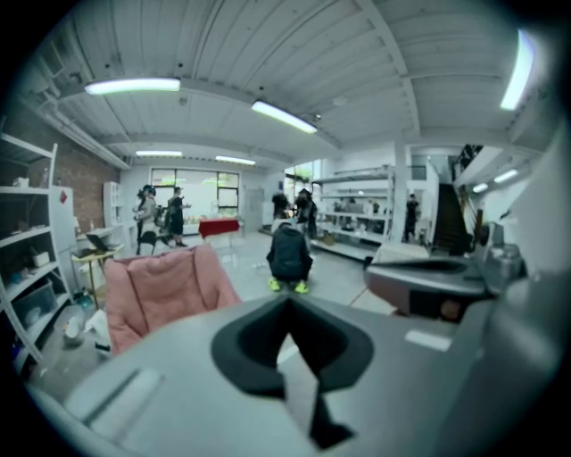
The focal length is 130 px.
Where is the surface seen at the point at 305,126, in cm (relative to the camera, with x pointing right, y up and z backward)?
(30.8, 173.3, -191.8)

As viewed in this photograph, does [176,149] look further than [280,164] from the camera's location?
No

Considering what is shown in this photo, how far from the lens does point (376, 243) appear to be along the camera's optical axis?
315.2 cm

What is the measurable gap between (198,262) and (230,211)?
506.7 cm

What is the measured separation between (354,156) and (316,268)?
18.016 feet

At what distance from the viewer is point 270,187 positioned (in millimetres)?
5887

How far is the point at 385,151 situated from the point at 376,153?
16.81 inches

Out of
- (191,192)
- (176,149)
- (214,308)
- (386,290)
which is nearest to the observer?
(386,290)

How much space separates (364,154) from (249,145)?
15.494 ft

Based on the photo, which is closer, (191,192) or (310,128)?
(310,128)

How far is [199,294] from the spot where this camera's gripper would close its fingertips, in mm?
788

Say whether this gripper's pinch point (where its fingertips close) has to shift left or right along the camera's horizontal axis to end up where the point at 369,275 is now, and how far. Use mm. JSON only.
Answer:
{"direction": "right", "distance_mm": 70}

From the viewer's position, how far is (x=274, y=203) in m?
5.967

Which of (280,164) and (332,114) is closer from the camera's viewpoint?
(332,114)

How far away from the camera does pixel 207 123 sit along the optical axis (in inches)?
85.05

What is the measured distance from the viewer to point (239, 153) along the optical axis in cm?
384.1

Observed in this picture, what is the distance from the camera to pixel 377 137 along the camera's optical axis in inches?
93.86

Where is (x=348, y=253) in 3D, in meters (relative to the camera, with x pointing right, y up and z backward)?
(1.320, -0.509, -2.731)

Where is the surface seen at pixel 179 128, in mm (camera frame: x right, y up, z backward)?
(-2403, 2255, -2100)

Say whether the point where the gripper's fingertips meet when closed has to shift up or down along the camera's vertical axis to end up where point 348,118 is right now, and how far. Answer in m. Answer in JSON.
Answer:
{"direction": "up", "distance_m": 2.188}

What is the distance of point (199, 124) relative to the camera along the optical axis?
2.125 metres

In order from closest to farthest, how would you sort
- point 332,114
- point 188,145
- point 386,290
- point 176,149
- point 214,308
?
point 386,290 < point 214,308 < point 332,114 < point 188,145 < point 176,149

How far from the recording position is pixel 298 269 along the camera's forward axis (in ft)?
5.085

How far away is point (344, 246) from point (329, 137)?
2.697m

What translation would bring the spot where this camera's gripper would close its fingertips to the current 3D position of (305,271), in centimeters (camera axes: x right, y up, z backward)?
(22.1, -47.4, -151.2)

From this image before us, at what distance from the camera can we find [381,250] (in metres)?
1.537

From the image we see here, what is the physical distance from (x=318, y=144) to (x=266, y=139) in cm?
144.0
